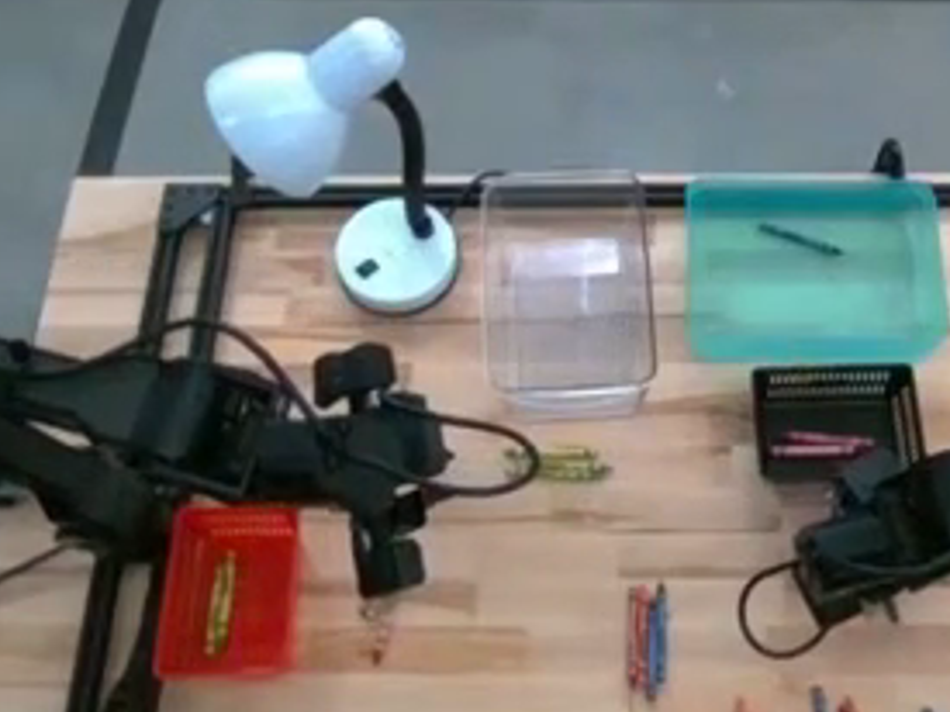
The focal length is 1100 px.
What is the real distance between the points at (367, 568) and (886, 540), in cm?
38.0
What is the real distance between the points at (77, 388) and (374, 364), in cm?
21.0
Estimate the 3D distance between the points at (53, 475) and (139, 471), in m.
0.259
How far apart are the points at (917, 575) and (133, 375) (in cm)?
55.0
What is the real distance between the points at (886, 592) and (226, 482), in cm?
56.9
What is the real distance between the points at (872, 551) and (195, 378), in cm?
49.2
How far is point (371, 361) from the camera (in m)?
0.815
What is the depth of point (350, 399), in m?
0.823
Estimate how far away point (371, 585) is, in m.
0.779
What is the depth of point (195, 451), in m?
0.670
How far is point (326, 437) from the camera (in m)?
0.662
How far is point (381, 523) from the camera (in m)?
0.800
